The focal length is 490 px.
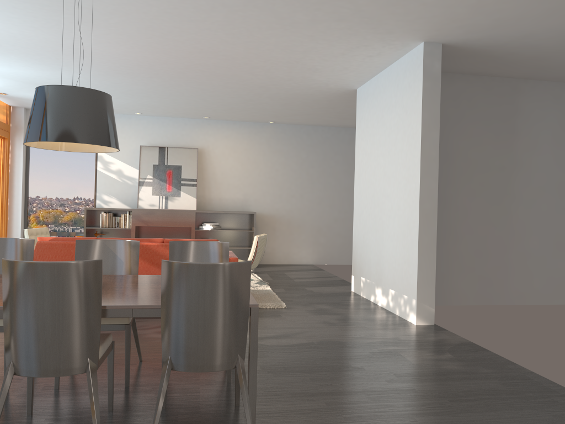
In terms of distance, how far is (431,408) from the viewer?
3.13 m

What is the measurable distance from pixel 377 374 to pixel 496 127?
14.5 feet

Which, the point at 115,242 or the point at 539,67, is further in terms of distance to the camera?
the point at 539,67

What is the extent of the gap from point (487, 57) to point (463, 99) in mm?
825

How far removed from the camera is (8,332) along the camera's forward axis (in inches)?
95.3

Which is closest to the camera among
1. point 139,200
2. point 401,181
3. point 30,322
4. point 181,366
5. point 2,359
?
point 30,322

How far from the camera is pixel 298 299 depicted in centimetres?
677

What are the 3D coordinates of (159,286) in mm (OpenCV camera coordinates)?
(-815, 522, 3233)

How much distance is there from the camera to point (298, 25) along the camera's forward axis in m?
5.05

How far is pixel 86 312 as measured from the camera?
2.45 metres

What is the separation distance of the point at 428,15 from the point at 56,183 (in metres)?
8.32

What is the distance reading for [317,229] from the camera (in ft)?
36.5

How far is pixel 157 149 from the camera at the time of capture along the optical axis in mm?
10347

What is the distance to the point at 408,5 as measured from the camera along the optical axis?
14.8 ft

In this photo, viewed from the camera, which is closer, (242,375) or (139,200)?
(242,375)

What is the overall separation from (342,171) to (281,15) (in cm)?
666

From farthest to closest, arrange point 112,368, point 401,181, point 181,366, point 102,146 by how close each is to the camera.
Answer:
1. point 401,181
2. point 102,146
3. point 112,368
4. point 181,366

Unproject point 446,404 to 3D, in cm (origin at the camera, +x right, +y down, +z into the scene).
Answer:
(107, 129, 320)

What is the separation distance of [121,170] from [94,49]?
4590 mm

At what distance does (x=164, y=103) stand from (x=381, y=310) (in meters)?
5.57

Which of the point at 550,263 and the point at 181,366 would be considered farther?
the point at 550,263

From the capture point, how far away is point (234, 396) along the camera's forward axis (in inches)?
128

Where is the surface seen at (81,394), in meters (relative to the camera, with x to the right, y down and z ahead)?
(-1.31, 1.22, 3.20)
